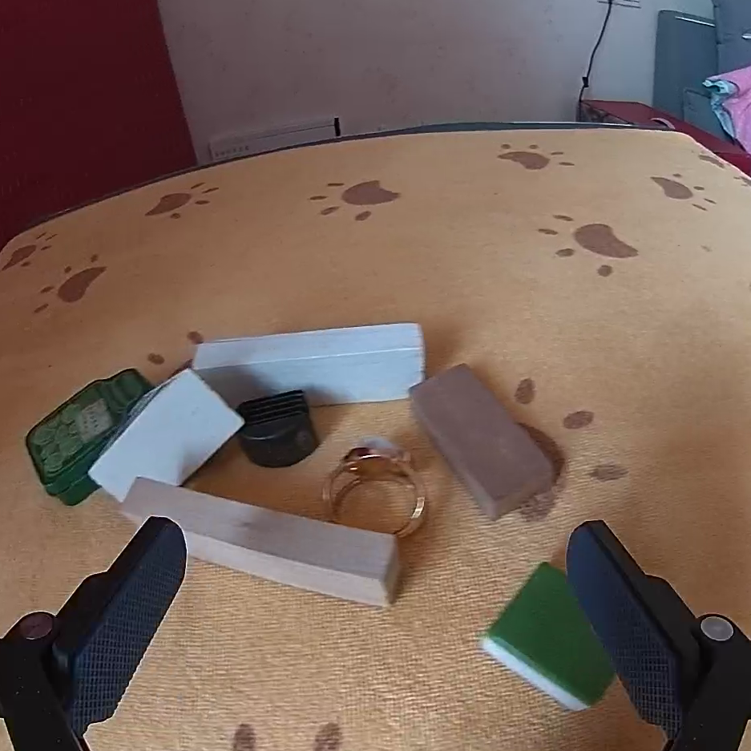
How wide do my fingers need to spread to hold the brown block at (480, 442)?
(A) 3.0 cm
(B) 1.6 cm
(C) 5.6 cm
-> (A)
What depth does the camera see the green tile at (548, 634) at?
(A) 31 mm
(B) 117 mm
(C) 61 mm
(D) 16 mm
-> (B)
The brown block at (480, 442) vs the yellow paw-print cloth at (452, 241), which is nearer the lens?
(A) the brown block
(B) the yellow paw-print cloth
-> (A)
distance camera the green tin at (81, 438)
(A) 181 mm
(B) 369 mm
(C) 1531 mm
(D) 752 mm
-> (A)
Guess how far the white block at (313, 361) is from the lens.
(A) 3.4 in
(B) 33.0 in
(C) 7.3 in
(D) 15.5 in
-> (C)
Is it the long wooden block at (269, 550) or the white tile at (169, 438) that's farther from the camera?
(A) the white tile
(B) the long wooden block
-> (A)
